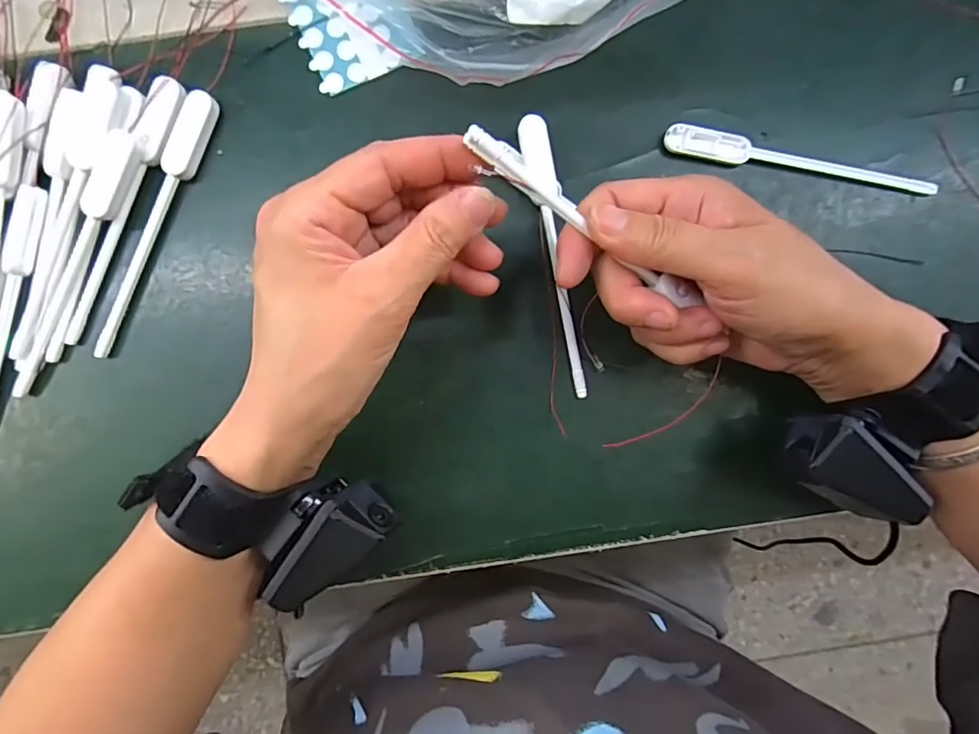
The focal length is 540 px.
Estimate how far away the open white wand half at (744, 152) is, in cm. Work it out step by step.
Endpoints: (663, 134), (935, 194)
Real span: about 14.7 cm
Span in pixels = sqrt((935 - 663)^2 + (194 - 134)^2) = 279 px
Depth = focal length * real span / span in pixels = 540 * 14.7 / 279 = 28.5 cm
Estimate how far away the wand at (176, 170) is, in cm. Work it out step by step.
Endpoints: (208, 93), (98, 357)
Real span: about 14.8 cm
Span in pixels = sqrt((208 - 98)^2 + (357 - 93)^2) = 286 px
Depth = focal length * real span / span in pixels = 540 * 14.8 / 286 = 27.9 cm
